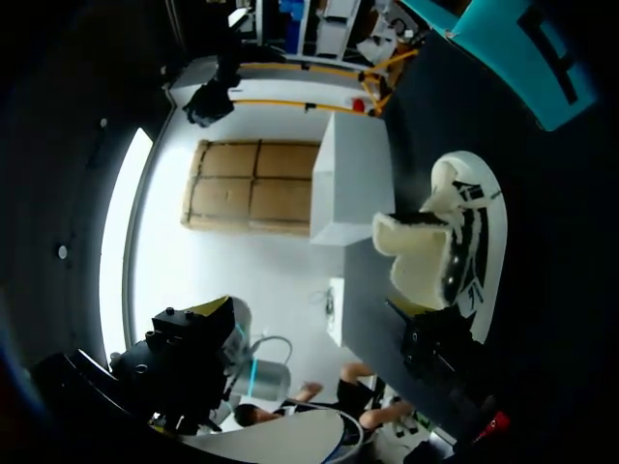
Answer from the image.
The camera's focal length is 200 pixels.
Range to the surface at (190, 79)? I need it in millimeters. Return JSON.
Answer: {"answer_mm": 1574}
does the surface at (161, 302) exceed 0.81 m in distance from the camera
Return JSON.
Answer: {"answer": true}
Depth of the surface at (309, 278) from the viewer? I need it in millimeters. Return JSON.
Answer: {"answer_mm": 1577}
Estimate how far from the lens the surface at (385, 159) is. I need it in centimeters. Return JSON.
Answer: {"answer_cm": 43.8}
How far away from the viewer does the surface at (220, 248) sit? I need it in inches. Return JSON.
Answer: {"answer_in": 60.6}
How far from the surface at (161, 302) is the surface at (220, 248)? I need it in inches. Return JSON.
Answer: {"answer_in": 30.2}
